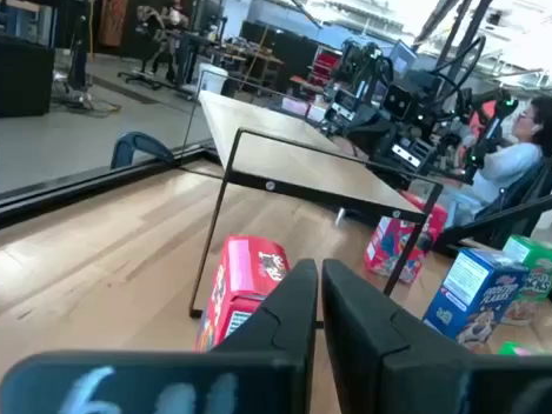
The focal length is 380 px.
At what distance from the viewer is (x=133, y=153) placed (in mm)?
667

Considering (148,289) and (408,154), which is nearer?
(148,289)

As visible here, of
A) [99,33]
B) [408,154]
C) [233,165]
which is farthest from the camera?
[99,33]

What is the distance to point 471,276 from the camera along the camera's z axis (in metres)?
0.39

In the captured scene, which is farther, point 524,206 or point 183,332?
point 524,206

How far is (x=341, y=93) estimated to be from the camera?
60.4cm

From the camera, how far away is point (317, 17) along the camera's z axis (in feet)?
13.22

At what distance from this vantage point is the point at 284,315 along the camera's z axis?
0.229ft

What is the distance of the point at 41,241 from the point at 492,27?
15.687ft

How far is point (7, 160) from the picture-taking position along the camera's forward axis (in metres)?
2.35

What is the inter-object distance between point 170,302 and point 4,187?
217.5cm

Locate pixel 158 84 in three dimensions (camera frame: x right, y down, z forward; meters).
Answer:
(-1.566, -1.643, 5.152)

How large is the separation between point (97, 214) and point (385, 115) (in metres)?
0.42

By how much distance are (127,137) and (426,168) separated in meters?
0.49

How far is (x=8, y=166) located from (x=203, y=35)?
2769mm

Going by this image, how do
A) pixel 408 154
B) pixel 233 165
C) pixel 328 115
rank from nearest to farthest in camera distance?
pixel 233 165
pixel 408 154
pixel 328 115

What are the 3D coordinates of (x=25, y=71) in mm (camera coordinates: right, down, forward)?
(-1893, -1028, 2933)

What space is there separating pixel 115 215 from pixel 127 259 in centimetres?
9.4

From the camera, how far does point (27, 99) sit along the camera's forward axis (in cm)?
305.2

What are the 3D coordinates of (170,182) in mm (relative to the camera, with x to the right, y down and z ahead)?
(-173, -39, 631)

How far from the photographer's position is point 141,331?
0.32 metres

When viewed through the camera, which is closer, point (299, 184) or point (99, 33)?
point (299, 184)

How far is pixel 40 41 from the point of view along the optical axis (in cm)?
337.3
